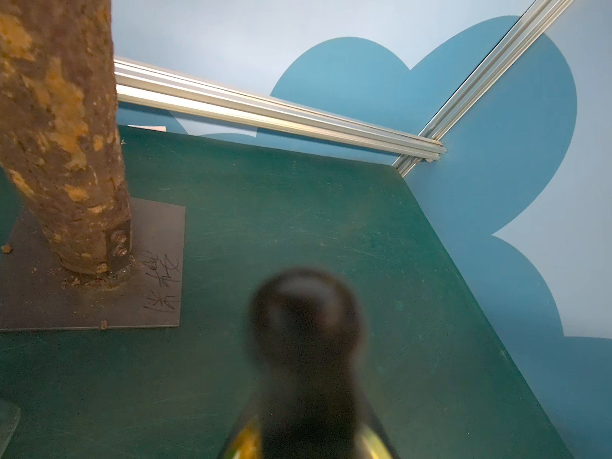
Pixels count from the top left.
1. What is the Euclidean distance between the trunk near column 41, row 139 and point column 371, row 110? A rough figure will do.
Approximately 20 inches
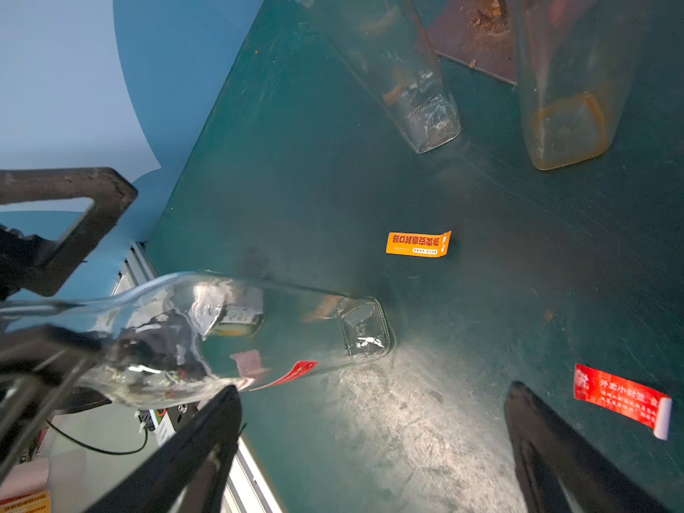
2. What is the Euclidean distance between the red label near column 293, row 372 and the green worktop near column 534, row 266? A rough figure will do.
Approximately 8 inches
